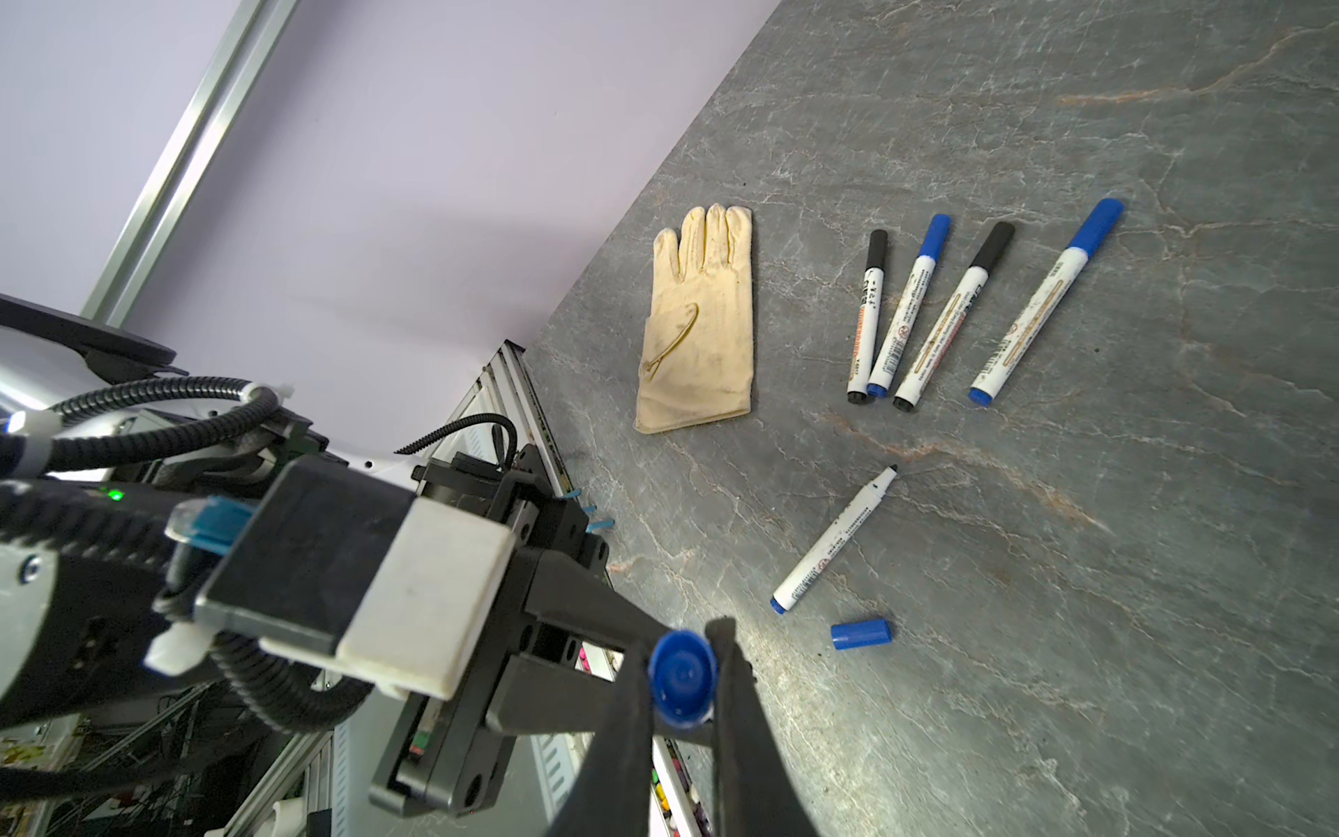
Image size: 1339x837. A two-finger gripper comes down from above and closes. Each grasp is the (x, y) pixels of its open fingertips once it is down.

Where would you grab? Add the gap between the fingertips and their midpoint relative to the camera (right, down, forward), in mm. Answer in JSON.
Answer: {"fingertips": [[931, 314], [981, 328]], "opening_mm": 34, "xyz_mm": [192, -53, 325]}

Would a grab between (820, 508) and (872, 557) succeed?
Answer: Yes

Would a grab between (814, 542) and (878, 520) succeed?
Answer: No

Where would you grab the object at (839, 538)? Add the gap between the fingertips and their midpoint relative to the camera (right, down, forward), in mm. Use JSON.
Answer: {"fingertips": [[820, 522], [857, 559]], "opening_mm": 35, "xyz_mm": [110, 88, 324]}

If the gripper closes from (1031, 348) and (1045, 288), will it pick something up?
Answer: No

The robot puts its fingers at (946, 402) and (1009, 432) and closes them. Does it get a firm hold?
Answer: No

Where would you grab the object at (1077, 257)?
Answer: [[1015, 299], [1076, 317]]

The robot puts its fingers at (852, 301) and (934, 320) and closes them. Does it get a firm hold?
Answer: Yes

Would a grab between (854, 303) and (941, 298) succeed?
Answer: Yes

